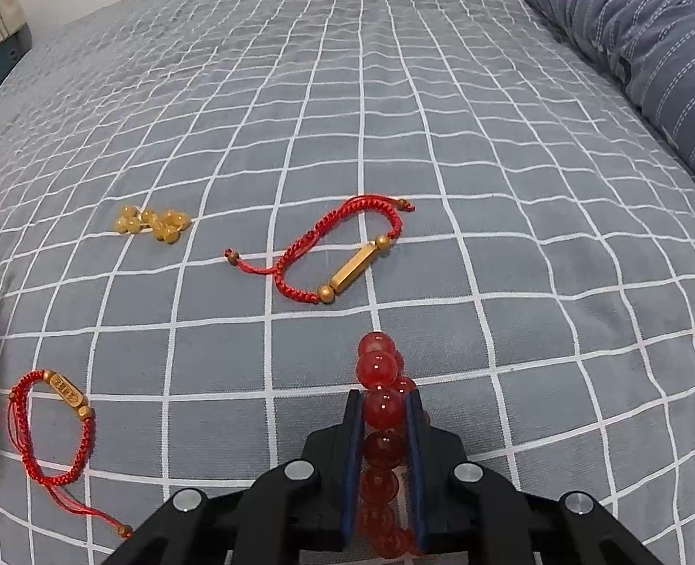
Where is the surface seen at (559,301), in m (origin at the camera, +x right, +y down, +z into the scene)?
(0.108, 0.008, 0.162)

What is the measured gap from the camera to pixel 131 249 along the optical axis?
191 mm

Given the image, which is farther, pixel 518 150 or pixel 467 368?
pixel 518 150

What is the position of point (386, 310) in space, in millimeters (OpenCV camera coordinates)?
(17, 12, 163)

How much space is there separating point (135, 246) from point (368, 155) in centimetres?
15.9

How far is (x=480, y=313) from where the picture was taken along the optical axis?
159 mm

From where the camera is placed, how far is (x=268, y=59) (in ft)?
1.184

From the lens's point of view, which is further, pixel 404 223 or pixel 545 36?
pixel 545 36

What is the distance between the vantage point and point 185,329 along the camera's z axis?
15.9 centimetres

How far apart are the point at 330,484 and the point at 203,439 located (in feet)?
0.287

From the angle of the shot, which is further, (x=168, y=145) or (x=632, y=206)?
(x=168, y=145)

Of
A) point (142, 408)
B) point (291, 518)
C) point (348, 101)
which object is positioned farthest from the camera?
point (348, 101)

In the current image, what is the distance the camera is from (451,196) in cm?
20.5

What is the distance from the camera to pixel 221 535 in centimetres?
5.7

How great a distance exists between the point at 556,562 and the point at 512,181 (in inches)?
8.67

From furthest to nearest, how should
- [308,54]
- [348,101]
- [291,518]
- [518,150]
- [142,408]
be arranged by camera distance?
[308,54]
[348,101]
[518,150]
[142,408]
[291,518]

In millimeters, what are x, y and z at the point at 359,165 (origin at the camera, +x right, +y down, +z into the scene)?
(7, -75, 224)

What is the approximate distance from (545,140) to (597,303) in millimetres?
161

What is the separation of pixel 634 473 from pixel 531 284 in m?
0.112

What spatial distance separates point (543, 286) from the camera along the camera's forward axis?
167 millimetres

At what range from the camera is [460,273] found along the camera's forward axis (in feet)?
0.563

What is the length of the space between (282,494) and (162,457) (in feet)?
0.320

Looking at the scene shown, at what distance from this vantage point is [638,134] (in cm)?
28.5
